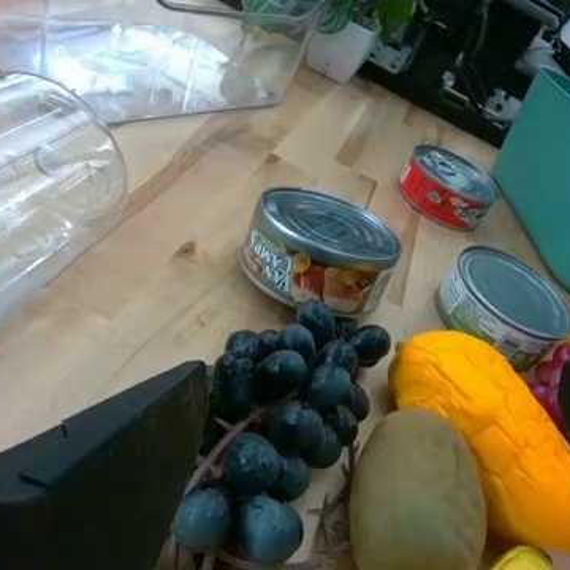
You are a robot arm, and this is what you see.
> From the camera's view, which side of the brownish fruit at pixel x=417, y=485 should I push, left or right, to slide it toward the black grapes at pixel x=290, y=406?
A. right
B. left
A.
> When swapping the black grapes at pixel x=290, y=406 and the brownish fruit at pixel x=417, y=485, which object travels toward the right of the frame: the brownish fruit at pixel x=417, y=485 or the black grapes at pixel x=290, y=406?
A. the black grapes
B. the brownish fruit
A.
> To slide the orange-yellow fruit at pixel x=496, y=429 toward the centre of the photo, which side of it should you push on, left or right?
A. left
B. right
B.
